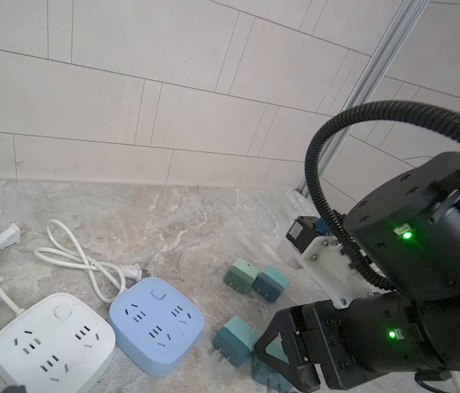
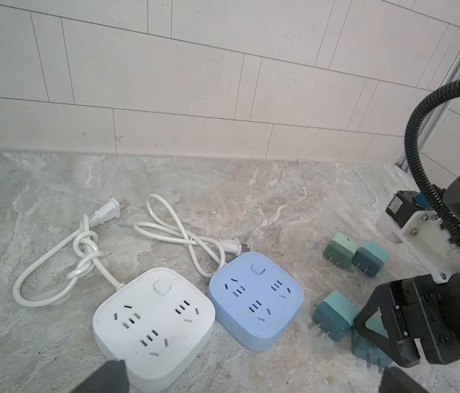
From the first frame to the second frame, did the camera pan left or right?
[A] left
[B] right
[A] left
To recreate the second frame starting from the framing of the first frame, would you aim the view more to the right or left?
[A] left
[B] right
[A] left
